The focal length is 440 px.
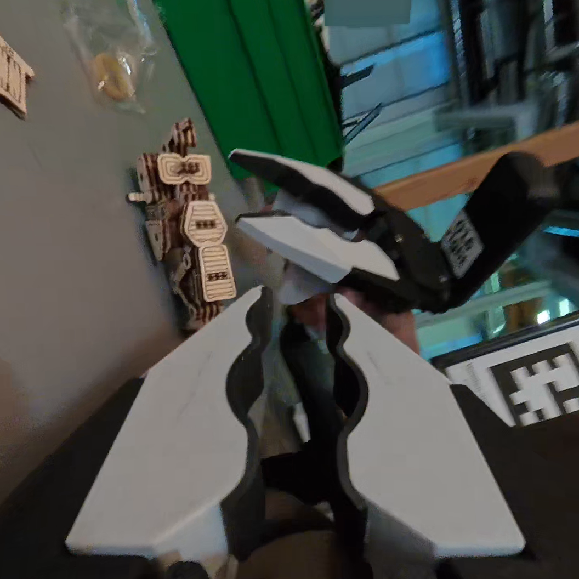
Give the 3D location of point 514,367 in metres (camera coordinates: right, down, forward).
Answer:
(0.399, 0.146, 0.746)

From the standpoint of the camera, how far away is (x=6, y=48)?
150 millimetres

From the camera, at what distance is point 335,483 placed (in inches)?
13.93

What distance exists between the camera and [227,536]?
0.066 m

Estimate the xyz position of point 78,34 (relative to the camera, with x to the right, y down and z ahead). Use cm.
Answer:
(-8.7, -10.3, 20.4)

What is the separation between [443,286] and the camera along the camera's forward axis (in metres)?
0.291

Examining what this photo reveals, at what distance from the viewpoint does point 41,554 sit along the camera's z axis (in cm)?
6.0

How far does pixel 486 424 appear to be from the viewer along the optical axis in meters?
0.081

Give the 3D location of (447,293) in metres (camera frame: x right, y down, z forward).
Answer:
(0.107, 0.006, 0.290)

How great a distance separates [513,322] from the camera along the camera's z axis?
4.527m

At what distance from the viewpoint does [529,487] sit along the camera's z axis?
0.220ft

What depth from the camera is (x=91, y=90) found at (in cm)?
20.3
